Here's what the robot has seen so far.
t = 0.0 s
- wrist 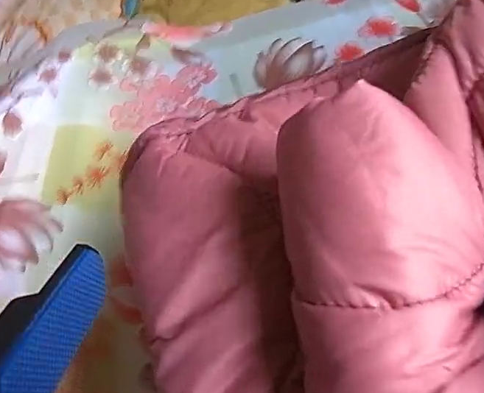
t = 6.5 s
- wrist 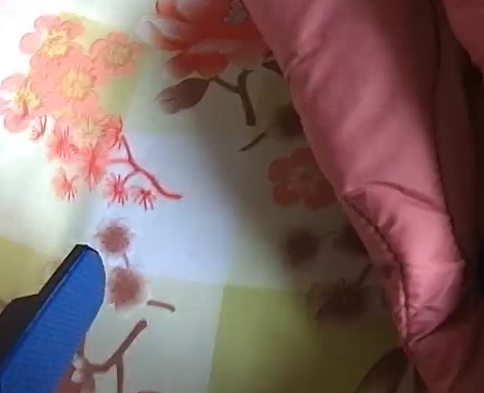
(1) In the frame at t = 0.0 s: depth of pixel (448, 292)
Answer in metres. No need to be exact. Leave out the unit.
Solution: 0.09
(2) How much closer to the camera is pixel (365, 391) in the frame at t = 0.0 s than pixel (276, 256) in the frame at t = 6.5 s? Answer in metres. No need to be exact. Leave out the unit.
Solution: 0.07
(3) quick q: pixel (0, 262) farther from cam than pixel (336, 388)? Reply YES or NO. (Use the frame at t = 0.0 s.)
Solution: YES
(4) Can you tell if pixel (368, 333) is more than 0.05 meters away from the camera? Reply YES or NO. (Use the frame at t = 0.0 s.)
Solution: YES
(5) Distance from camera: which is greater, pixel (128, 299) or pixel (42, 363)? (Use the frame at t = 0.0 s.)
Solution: pixel (128, 299)
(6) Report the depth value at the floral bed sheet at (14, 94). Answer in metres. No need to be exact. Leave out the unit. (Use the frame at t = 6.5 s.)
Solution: 0.18
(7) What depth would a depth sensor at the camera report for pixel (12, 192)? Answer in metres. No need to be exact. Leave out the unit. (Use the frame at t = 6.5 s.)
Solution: 0.17
